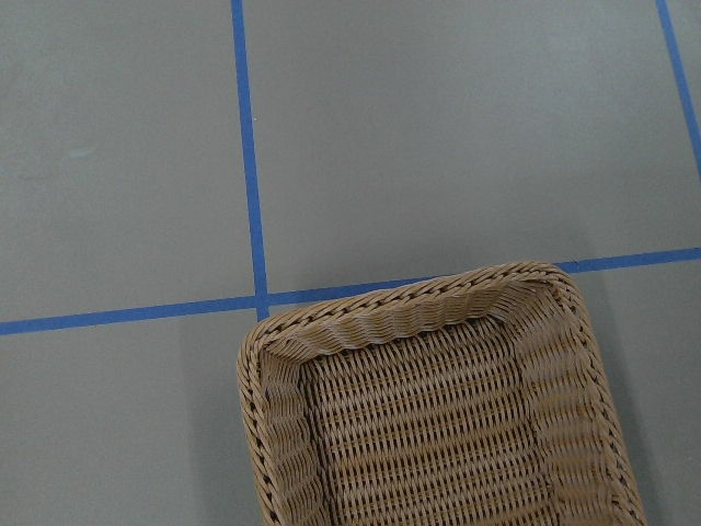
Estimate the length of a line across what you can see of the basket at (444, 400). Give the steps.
True size ≈ 24.7 cm
Opposite edges: (251, 454), (608, 388)
Apparent size = √((608 - 251)² + (454 - 388)²) = 363 px
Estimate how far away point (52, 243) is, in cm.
42.5
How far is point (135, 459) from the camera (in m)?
0.393
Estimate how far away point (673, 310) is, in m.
0.437
